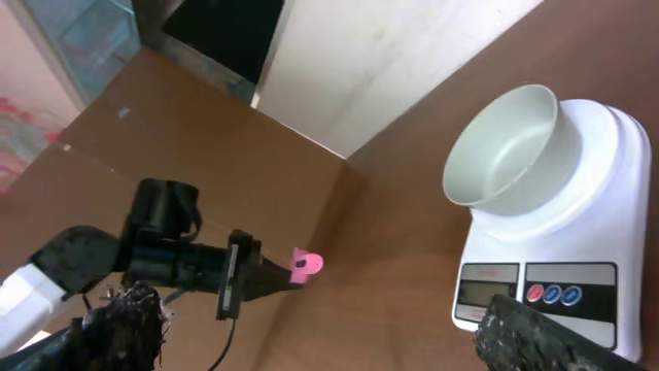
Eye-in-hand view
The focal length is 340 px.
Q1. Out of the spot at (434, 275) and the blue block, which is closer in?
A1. I can't answer that: there isn't a blue block in the photo.

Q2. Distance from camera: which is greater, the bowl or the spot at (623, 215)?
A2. the bowl

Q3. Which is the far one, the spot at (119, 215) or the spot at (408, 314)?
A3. the spot at (119, 215)

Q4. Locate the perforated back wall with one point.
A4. No perforated back wall in view, so I can't say.

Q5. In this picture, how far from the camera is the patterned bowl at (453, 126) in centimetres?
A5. I'd need a view that shows the patterned bowl, and this one doesn't.

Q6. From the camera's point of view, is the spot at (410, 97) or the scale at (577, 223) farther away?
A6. the spot at (410, 97)

